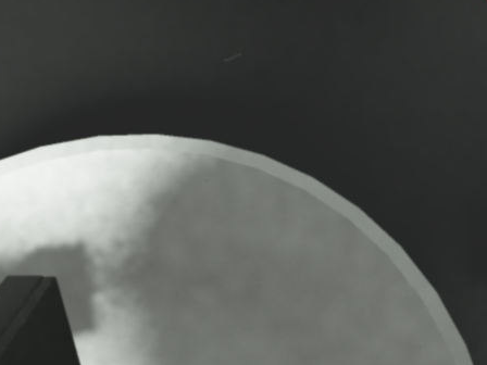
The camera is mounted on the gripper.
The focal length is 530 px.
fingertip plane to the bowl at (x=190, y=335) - 1.0 centimetres
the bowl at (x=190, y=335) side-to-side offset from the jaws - left 2.3 centimetres
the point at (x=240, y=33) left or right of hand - left
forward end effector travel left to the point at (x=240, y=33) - 7.9 centimetres
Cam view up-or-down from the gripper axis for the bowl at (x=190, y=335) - down
